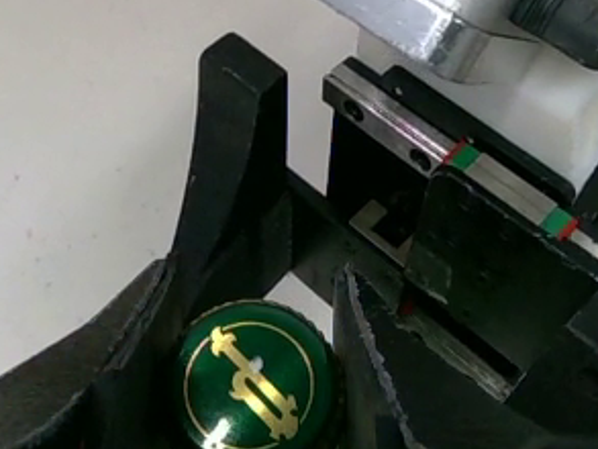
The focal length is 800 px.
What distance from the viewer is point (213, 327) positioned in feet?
0.361

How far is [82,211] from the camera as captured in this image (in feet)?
1.746

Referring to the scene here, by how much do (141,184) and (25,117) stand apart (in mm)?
95

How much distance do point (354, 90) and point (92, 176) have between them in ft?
1.271

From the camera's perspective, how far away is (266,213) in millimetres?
218

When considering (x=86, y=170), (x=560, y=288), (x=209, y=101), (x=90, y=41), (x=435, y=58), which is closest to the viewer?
(x=435, y=58)

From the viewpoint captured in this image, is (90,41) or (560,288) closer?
(560,288)

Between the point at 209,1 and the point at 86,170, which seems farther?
the point at 209,1

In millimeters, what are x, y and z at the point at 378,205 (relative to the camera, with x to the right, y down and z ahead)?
(22, -6, 222)

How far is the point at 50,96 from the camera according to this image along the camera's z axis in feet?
1.835

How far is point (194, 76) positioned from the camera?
1.918 feet

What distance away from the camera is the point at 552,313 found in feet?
0.580

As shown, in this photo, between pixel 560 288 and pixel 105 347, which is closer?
pixel 105 347

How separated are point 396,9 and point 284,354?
0.063 meters

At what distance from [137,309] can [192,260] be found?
0.085 m

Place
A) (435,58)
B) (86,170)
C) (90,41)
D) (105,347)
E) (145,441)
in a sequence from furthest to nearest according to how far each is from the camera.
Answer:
(90,41)
(86,170)
(435,58)
(105,347)
(145,441)

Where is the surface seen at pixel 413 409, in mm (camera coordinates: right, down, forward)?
(12, 19, 83)

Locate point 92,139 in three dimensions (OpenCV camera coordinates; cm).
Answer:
(-14.3, -5.9, 55.2)

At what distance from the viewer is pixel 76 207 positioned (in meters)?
0.533

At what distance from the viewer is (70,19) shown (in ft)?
1.922

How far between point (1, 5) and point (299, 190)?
0.445 meters

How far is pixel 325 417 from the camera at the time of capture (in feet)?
0.266

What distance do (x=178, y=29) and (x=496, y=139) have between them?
46.0 centimetres
